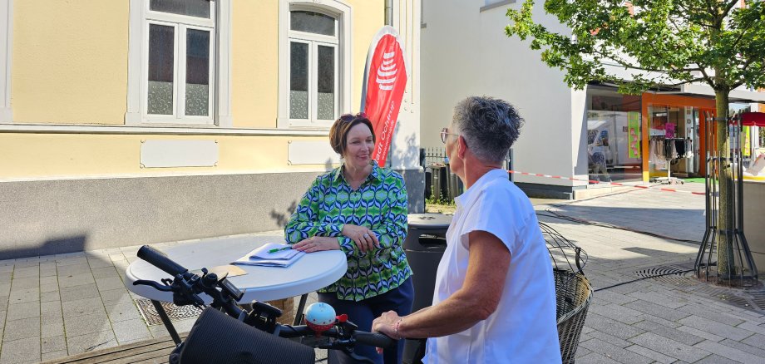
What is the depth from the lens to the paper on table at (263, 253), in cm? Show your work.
Edge pixels: (230, 263), (305, 253)
Physical size across the view: about 34.4 cm
Apparent size = sqrt((305 - 230)^2 + (263 - 253)^2) = 76 px
Focal length: about 540 px
Depth = focal length * physical size / apparent size = 540 * 34.4 / 76 = 244.4 cm
